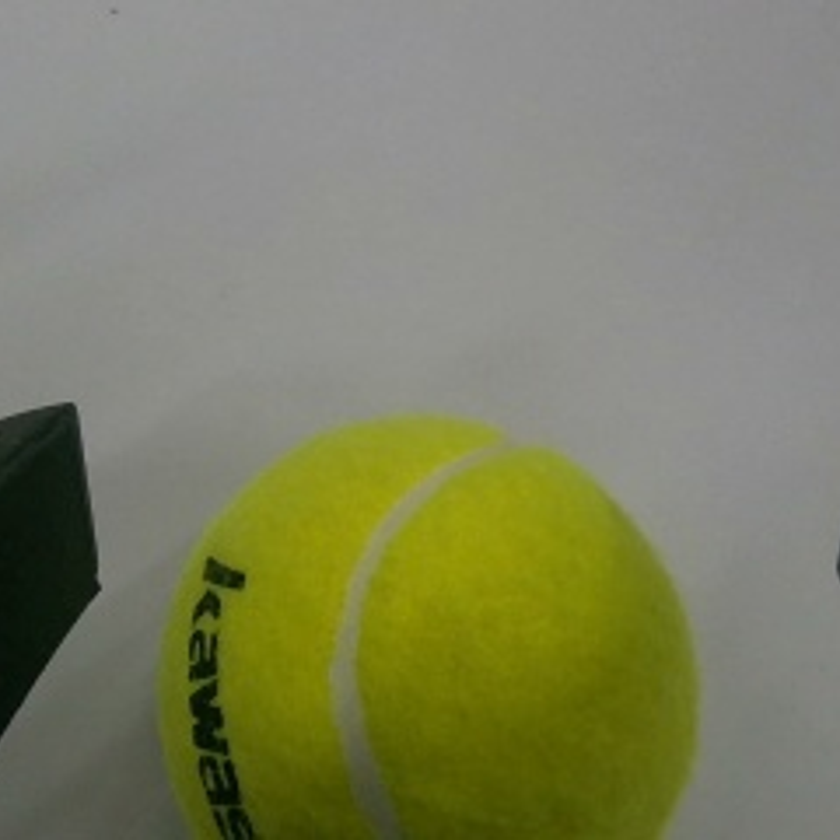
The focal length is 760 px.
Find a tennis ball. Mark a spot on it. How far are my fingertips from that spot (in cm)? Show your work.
Where the fingertips would meet: pixel (453, 433), depth: about 11.2 cm
Tennis ball: pixel (428, 663), depth: about 7.1 cm
Ahead = object depth - fingertip depth = 7.1 - 11.2 = -4.1 cm
Right of the fingertips: about -0.6 cm
Down from the fingertips: about 2.1 cm
Distance = sqrt(ahead^2 + right^2 + down^2) = sqrt((-4.1)^2 + (-0.6)^2 + 2.1^2) = 4.6 cm
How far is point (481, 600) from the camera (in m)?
0.073
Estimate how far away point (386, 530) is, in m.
0.077
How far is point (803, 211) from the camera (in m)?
0.203
